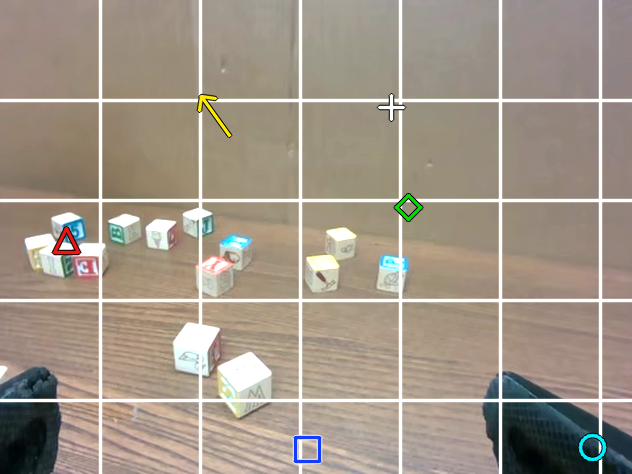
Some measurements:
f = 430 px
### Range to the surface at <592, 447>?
about 0.068 m

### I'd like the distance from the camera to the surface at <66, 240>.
about 0.538 m

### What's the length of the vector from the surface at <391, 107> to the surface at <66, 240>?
about 0.459 m

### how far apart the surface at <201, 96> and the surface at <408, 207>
about 0.338 m

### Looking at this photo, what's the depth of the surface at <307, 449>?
about 0.297 m

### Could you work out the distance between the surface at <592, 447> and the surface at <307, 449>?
about 0.261 m

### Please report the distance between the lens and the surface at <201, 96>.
about 0.609 m

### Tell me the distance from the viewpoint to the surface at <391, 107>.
about 0.557 m

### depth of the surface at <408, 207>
about 0.605 m

